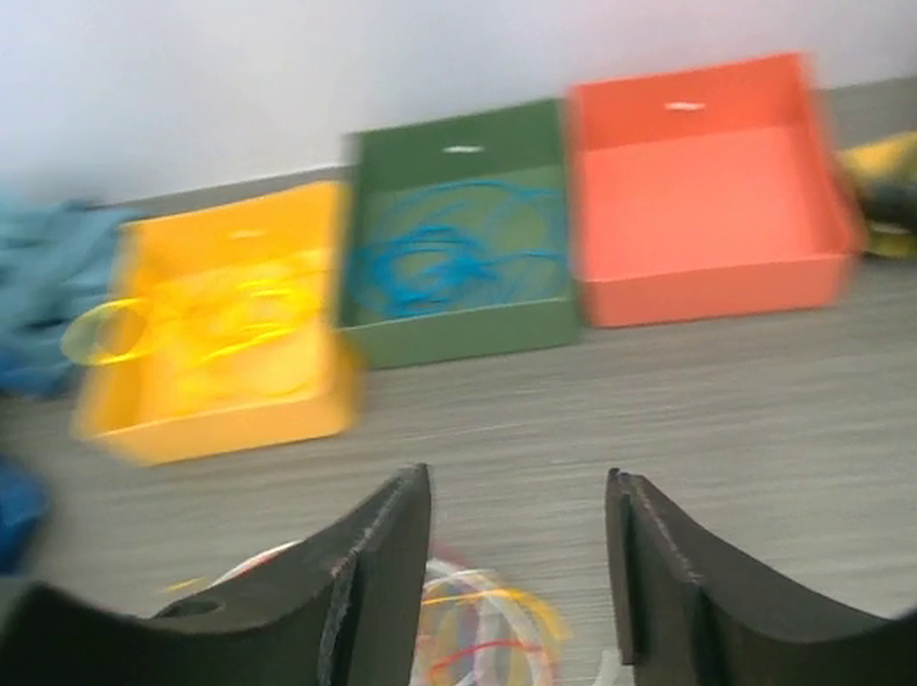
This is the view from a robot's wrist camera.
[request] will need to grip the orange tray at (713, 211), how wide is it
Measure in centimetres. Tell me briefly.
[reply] 19.7 cm or so.
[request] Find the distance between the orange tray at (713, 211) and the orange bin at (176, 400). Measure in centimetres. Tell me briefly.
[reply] Close to 45.4 cm.
